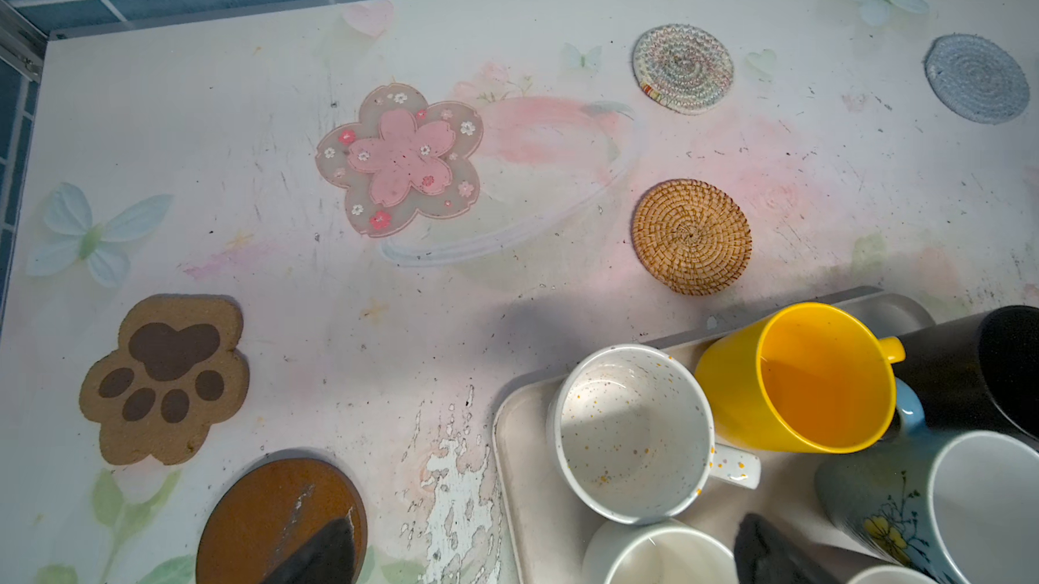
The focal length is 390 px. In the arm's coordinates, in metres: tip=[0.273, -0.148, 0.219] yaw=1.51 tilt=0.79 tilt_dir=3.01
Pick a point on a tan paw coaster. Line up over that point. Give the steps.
Tan paw coaster: pixel (168, 385)
Spot straight below the gripper: (526, 460)
Offset right in the picture ≈ -0.275 m
Offset up in the picture ≈ 0.052 m
Picture right, in the arm's axes = (cos(yaw), sin(yaw)) = (cos(1.51), sin(1.51)) = (0.061, 0.998)
Picture up, in the arm's axes = (-sin(yaw), cos(yaw)) = (-0.998, 0.061)
Move = offset right × picture right + offset up × picture up = -0.275 × (0.061, 0.998) + 0.052 × (-0.998, 0.061) = (-0.069, -0.271) m
Goal = tip + move = (0.273, -0.148) + (-0.069, -0.271) = (0.204, -0.419) m
Distance to move = √((-0.069)² + (-0.271)²) = 0.280 m
Lined up already (within 0.02 m)? 0.280 ≥ 0.02, so no
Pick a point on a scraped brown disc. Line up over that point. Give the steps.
Scraped brown disc: pixel (292, 496)
Spot straight below the gripper: (526, 460)
Offset right in the picture ≈ -0.165 m
Offset up in the picture ≈ -0.021 m
Picture right, in the arm's axes = (cos(yaw), sin(yaw)) = (cos(1.51), sin(1.51)) = (0.061, 0.998)
Picture up, in the arm's axes = (-sin(yaw), cos(yaw)) = (-0.998, 0.061)
Move = offset right × picture right + offset up × picture up = -0.165 × (0.061, 0.998) + (-0.021) × (-0.998, 0.061) = (0.011, -0.166) m
Goal = tip + move = (0.273, -0.148) + (0.011, -0.166) = (0.284, -0.314) m
Distance to move = √(0.011² + (-0.166)²) = 0.166 m
Lined up already (within 0.02 m)? 0.166 ≥ 0.02, so no
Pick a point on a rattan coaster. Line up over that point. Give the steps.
Rattan coaster: pixel (690, 228)
Spot straight below the gripper: (526, 460)
Offset right in the picture ≈ 0.145 m
Offset up in the picture ≈ 0.182 m
Picture right, in the arm's axes = (cos(yaw), sin(yaw)) = (cos(1.51), sin(1.51)) = (0.061, 0.998)
Picture up, in the arm's axes = (-sin(yaw), cos(yaw)) = (-0.998, 0.061)
Move = offset right × picture right + offset up × picture up = 0.145 × (0.061, 0.998) + 0.182 × (-0.998, 0.061) = (-0.173, 0.156) m
Goal = tip + move = (0.273, -0.148) + (-0.173, 0.156) = (0.100, 0.008) m
Distance to move = √((-0.173)² + 0.156²) = 0.233 m
Lined up already (within 0.02 m)? 0.233 ≥ 0.02, so no
